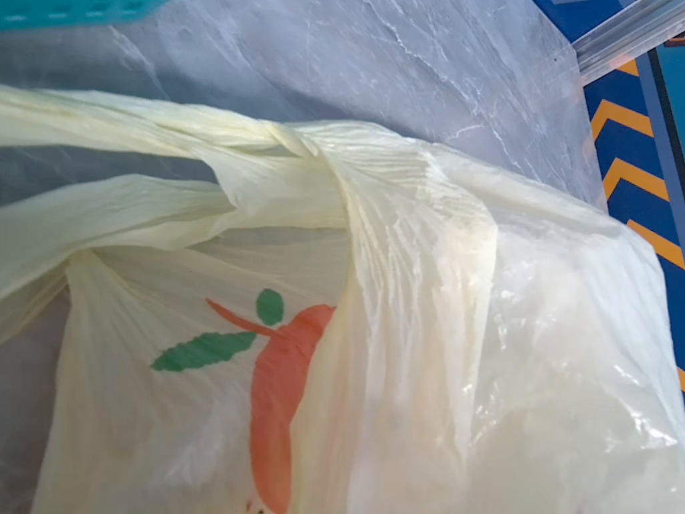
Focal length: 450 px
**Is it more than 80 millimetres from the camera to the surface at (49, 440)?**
Yes.

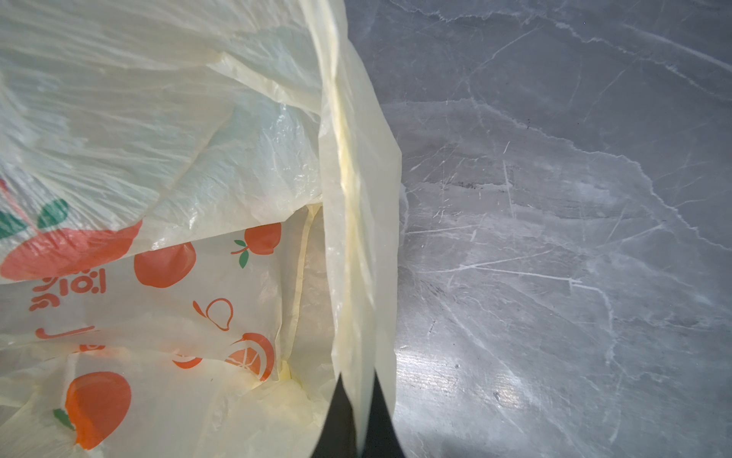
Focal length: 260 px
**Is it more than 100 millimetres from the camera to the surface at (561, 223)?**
Yes.

